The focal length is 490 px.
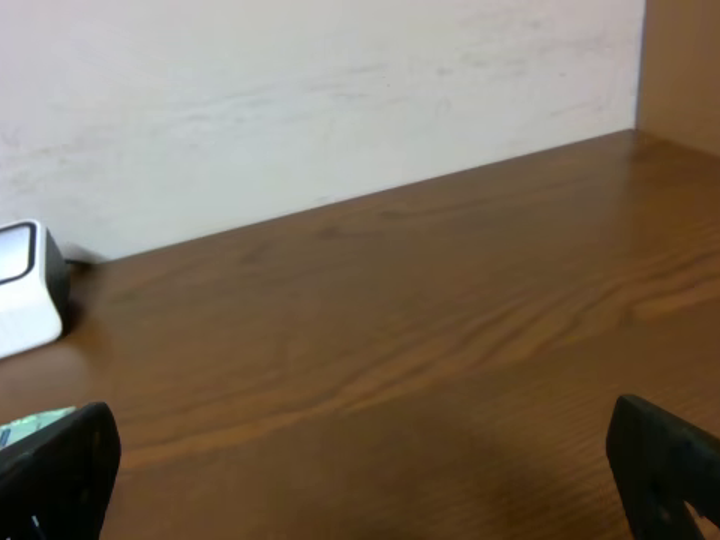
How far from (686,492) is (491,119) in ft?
2.028

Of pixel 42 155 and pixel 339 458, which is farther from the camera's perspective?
pixel 42 155

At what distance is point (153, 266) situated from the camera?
56.3 cm

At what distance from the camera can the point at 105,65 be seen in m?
0.492

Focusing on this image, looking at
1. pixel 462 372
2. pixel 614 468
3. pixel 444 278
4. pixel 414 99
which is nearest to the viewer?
pixel 614 468

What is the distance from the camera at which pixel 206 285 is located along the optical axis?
505 millimetres

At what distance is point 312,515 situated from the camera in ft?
0.881

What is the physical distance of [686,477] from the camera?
0.246 feet

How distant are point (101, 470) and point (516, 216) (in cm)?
50.1

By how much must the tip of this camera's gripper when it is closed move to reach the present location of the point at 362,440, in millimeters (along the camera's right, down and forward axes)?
(3, 73, 212)

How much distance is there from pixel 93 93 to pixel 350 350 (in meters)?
0.386

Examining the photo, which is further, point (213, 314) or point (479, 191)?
point (479, 191)

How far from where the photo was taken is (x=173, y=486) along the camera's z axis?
299 mm

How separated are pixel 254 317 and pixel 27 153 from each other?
1.035 feet

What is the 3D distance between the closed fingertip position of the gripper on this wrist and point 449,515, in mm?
194

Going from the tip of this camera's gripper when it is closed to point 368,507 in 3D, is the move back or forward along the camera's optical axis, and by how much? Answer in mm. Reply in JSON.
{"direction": "forward", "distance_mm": 172}

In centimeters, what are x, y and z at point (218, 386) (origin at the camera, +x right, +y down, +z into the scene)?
(-10.8, 8.9, 37.1)

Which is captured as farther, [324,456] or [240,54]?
[240,54]

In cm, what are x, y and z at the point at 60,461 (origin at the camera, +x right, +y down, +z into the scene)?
(-4.7, 3.0, 7.6)

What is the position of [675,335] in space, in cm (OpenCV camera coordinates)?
(22.1, 4.6, 34.1)

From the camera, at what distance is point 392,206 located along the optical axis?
23.75 inches

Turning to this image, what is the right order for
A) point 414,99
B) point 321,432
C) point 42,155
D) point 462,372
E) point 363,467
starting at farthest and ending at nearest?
point 414,99 > point 42,155 > point 462,372 > point 321,432 > point 363,467

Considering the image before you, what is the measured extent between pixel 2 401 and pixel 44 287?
101 millimetres

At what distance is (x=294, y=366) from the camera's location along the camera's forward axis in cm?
37.7

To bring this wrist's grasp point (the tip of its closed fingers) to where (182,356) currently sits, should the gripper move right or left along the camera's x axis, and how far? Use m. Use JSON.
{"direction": "left", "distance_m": 0.149}

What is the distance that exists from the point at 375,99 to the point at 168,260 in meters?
0.312

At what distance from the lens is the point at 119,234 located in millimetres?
578
